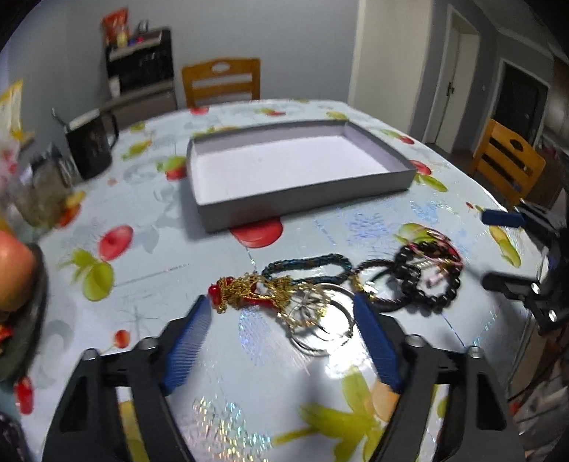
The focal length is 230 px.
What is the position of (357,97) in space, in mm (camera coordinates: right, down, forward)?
(620, -1137, 1620)

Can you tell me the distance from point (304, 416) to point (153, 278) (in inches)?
6.59

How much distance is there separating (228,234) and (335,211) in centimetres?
12.1

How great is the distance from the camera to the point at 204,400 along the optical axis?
4.42 inches

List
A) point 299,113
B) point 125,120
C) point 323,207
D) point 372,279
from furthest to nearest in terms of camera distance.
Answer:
1. point 125,120
2. point 299,113
3. point 323,207
4. point 372,279

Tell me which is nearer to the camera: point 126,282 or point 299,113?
point 126,282

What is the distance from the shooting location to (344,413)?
110mm

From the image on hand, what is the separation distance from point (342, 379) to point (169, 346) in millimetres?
118

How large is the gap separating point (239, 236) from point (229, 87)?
112.5 cm

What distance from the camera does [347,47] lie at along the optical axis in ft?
4.041

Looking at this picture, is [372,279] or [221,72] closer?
[372,279]

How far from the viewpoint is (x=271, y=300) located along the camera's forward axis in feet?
0.544

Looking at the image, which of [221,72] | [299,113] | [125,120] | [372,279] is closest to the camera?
[372,279]

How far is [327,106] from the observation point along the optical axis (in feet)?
2.027

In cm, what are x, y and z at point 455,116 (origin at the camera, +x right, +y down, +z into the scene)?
(243.5, -166.5, 224.6)

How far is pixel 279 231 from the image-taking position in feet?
0.748

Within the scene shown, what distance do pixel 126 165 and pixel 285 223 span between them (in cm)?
32.9

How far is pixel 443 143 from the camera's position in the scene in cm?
261.7

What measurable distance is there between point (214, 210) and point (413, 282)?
18.9cm

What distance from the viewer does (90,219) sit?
0.758ft

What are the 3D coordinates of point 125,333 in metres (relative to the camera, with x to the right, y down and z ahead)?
(-0.130, 0.082, 0.138)

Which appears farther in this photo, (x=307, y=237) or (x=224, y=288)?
(x=307, y=237)

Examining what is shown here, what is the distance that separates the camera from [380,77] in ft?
5.170
